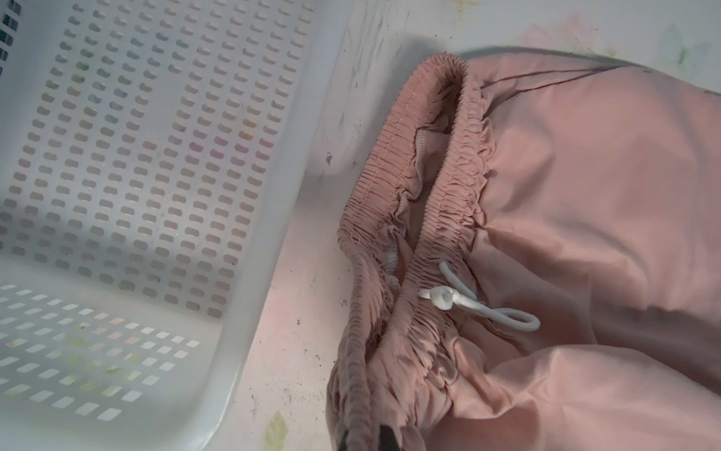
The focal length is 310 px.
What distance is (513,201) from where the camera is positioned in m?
0.222

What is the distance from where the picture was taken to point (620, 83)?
0.232 metres

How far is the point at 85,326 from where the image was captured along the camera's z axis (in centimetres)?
19.9

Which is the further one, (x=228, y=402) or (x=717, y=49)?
(x=717, y=49)

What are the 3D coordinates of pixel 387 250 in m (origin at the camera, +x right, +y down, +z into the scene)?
(0.019, 0.017, 0.214)

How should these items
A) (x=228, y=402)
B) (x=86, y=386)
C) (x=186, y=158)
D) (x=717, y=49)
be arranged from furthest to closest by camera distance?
(x=717, y=49)
(x=186, y=158)
(x=86, y=386)
(x=228, y=402)

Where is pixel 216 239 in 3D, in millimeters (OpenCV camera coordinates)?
(-108, 11, 240)

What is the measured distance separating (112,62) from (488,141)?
28.1cm

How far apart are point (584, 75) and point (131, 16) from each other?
1.110 feet

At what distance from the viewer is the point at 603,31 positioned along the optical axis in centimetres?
28.0

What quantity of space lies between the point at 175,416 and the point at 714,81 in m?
0.460

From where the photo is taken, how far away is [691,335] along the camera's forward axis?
21.0 centimetres

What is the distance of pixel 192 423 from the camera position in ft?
0.419

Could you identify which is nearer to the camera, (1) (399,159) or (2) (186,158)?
(1) (399,159)

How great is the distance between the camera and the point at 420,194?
0.751 ft

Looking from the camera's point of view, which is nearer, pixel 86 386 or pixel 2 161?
pixel 86 386

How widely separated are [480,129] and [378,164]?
0.073 meters

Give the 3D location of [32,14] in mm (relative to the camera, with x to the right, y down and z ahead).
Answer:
(-234, -140, 245)

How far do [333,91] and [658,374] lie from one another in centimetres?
27.6

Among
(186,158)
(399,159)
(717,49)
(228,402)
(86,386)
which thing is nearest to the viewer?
(228,402)

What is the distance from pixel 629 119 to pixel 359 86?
19.9 centimetres

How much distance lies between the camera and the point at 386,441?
7.9 centimetres

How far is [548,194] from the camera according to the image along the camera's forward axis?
22.0 cm
